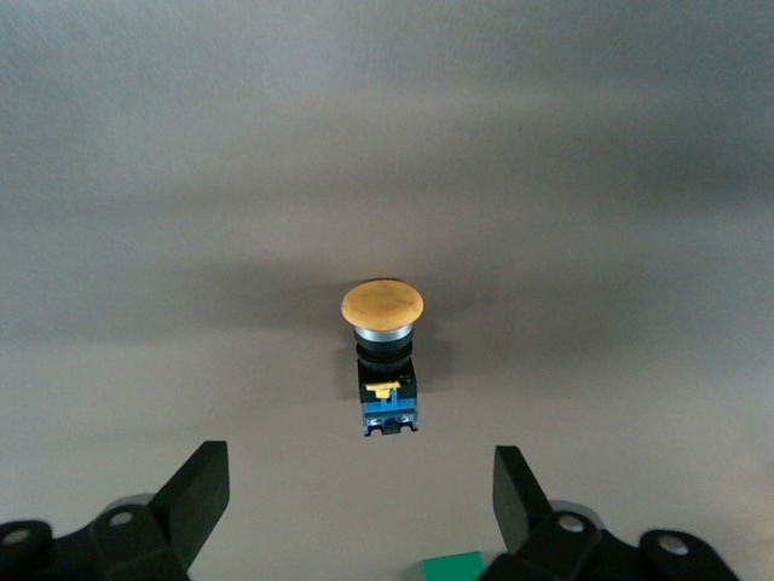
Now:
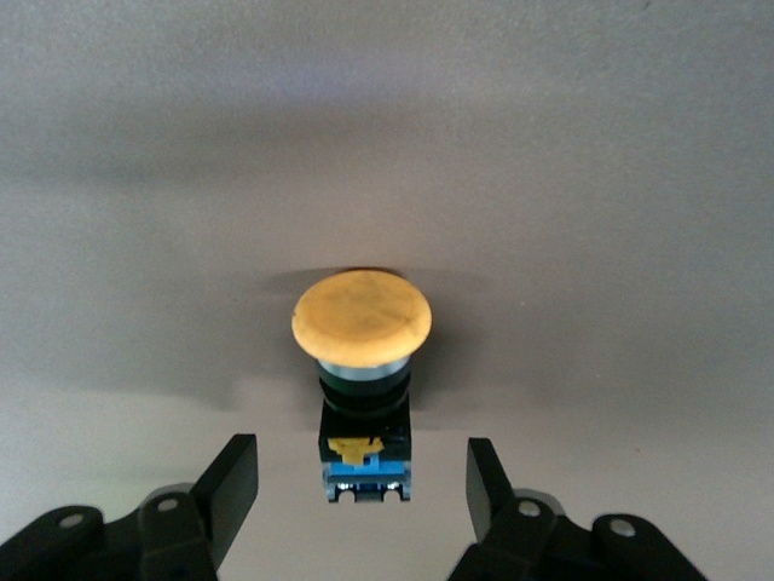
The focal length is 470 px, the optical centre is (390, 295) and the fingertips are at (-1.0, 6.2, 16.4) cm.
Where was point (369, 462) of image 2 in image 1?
[391, 400]
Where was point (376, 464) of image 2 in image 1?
[395, 401]
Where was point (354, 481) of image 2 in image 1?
[381, 417]
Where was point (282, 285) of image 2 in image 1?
[328, 293]
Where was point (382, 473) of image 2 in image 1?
[399, 409]
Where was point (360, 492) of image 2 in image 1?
[385, 426]
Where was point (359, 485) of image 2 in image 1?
[384, 421]
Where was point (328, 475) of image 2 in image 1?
[365, 412]
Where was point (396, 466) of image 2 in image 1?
[408, 403]
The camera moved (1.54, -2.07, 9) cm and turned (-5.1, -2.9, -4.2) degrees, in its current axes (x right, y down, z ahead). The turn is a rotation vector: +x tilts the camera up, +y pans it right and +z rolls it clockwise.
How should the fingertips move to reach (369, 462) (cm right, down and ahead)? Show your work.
Same point in image 1: (391, 400)
Lens distortion: small
Corrected for the turn = (391, 400) rotated by (5.1, 2.9, 4.2) degrees = (409, 358)
Parallax in y = 358 − 462 = -104 px
Pixels from centre = 358 − 295 = 63 px
Depth = (focal length × move down − pixels from centre × move ahead) ÷ parallax = (470 × (-2.07) − 63 × 9) ÷ (-104) = (-972.9 − 567) ÷ (-104) = -1539.9 ÷ (-104) = 14.8 cm
Right of the camera = (x − centre x) × depth ÷ focal length = (369 − 390) × 14.8 ÷ 470 = -0.7 cm
Down from the camera = (y − centre y) × depth ÷ focal length = (462 − 295) × 14.8 ÷ 470 = 5.3 cm
From the fingertips = (right, down, depth) − fingertips = (-0.7, 5.3, 14.8) − (-1.0, 6.2, 16.4) = (0.3, -0.9, -1.6) cm
Between the fingers? maybe
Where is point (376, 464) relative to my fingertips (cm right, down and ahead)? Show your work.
Same point in image 1: (395, 401)
Lens distortion: small
Corrected for the turn = (395, 401) rotated by (5.1, 2.9, 4.2) degrees = (412, 359)
Parallax in y = 359 − 464 = -105 px
Pixels from centre = 359 − 295 = 64 px
Depth = (focal length × move down − pixels from centre × move ahead) ÷ parallax = (470 × (-2.07) − 64 × 9) ÷ (-105) = (-972.9 − 576) ÷ (-105) = -1548.9 ÷ (-105) = 14.8 cm
Right of the camera = (x − centre x) × depth ÷ focal length = (376 − 390) × 14.8 ÷ 470 = -0.4 cm
Down from the camera = (y − centre y) × depth ÷ focal length = (464 − 295) × 14.8 ÷ 470 = 5.3 cm
From the fingertips = (right, down, depth) − fingertips = (-0.4, 5.3, 14.8) − (-1.0, 6.2, 16.4) = (0.6, -0.9, -1.6) cm
Between the fingers? maybe
